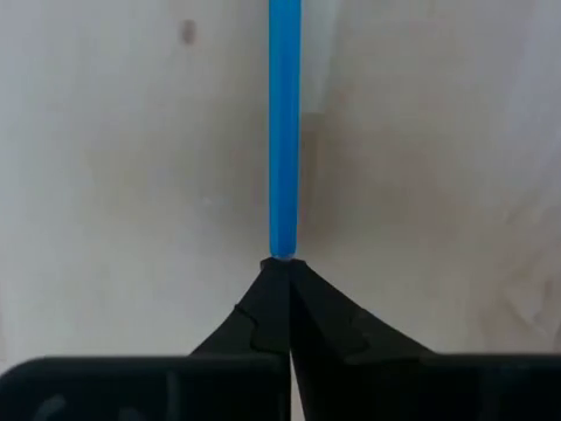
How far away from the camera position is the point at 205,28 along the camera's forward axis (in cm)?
9.4

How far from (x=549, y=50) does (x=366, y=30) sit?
48 millimetres

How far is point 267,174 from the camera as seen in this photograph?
4.24 inches

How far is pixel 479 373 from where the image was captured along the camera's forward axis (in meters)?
0.036

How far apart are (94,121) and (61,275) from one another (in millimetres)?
51

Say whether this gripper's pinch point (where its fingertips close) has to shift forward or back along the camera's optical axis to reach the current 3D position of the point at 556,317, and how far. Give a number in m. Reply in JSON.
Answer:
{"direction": "forward", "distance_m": 0.021}

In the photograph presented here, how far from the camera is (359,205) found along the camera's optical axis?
113mm

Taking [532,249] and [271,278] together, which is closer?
[271,278]

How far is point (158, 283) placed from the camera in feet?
0.384

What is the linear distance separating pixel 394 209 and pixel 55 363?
3.87 inches

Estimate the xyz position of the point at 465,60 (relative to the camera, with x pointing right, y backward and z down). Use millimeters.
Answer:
(48, -101, -39)

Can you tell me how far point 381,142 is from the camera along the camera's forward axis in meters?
0.107

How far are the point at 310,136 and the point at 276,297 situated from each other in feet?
0.154

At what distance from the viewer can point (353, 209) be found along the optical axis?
113 mm

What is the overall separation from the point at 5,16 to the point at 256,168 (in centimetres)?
7.4

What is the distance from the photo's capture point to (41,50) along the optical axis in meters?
0.092

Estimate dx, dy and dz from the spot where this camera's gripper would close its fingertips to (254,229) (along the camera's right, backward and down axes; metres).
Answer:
(-0.010, -0.003, -0.014)

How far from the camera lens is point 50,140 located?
0.328 feet

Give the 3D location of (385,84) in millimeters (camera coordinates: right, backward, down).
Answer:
(27, -102, -33)

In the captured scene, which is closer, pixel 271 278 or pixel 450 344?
pixel 271 278

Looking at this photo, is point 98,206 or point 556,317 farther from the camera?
point 556,317

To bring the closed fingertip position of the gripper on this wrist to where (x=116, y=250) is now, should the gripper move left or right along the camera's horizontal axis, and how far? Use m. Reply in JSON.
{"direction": "left", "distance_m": 0.052}

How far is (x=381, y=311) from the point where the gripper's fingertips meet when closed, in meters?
0.037

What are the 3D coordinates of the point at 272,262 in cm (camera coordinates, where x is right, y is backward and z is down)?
(-0.2, -10.6, 1.4)

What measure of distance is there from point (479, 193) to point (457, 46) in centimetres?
4.2
